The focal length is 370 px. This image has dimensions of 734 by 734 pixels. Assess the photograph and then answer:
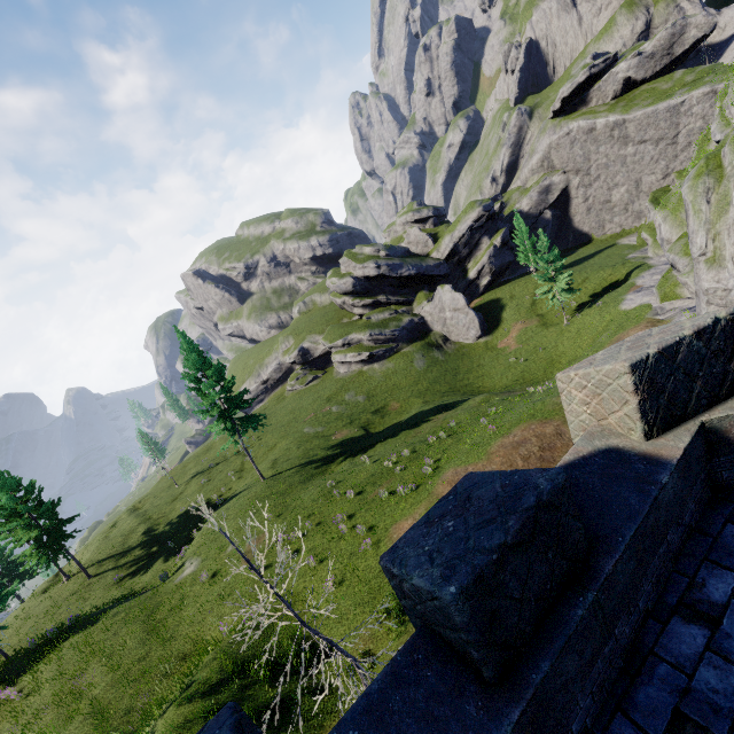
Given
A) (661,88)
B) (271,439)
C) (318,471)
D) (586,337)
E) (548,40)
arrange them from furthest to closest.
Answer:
(548,40), (661,88), (271,439), (586,337), (318,471)

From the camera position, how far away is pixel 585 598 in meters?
2.83

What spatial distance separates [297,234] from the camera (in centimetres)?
7800

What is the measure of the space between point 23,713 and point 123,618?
5.09 metres

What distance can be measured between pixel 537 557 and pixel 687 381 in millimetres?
2656

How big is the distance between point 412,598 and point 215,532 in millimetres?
29513

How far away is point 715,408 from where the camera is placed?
3.92 meters

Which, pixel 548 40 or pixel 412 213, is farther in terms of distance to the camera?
pixel 548 40

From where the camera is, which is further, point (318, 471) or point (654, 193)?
point (654, 193)

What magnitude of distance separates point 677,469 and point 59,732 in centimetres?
2666

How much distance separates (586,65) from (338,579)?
238 feet

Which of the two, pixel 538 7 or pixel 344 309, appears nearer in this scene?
pixel 344 309

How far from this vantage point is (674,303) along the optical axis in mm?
28312

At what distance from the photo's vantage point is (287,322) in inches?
2990

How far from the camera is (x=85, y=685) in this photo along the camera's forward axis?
18.9 m

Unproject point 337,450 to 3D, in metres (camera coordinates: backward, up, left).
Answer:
(-35.50, -8.04, 2.83)

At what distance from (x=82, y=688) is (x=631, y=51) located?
286ft

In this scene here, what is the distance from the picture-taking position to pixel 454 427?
92.1ft

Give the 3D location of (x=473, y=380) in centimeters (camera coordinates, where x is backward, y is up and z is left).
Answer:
(-4341, -156, -1255)

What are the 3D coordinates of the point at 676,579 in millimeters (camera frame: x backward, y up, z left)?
(-3596, -2084, -3028)

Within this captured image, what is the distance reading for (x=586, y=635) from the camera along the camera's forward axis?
2777 millimetres

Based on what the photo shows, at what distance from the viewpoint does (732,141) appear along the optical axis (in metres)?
20.8

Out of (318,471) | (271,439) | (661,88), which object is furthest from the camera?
(661,88)
